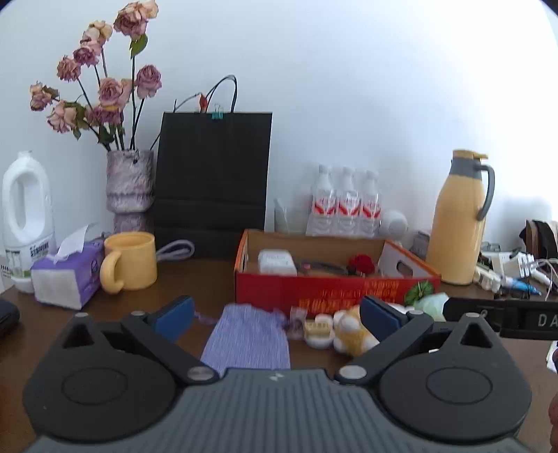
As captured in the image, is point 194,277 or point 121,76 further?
point 121,76

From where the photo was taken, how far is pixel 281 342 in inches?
11.53

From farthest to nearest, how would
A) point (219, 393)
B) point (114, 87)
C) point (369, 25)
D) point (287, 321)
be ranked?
point (369, 25), point (114, 87), point (287, 321), point (219, 393)

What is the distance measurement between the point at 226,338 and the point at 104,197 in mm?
613

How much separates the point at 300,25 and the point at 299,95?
0.226 metres

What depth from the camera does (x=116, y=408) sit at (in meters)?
0.040

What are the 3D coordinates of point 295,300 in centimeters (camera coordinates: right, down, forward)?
(2.5, 9.2, 35.5)

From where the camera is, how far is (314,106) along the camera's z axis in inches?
24.23

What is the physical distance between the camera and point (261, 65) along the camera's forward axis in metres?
0.580

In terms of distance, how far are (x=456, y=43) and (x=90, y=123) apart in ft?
3.745

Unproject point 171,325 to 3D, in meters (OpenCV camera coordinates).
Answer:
(-0.049, 0.042, 0.108)

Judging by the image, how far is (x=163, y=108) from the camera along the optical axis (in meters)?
0.592

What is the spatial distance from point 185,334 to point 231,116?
1.446ft

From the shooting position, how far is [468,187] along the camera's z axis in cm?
47.3

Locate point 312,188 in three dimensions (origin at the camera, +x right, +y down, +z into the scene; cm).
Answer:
(8.6, -11.3, 64.3)

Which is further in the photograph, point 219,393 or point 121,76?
point 121,76

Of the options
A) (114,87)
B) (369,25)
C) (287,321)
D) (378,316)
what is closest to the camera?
(378,316)

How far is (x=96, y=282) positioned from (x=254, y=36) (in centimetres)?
69.1

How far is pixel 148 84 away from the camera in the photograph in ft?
1.387

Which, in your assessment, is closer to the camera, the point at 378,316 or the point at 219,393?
the point at 219,393

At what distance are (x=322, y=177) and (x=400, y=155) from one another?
0.254 meters

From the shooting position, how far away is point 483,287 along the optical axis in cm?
48.3

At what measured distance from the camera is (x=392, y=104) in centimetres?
61.7
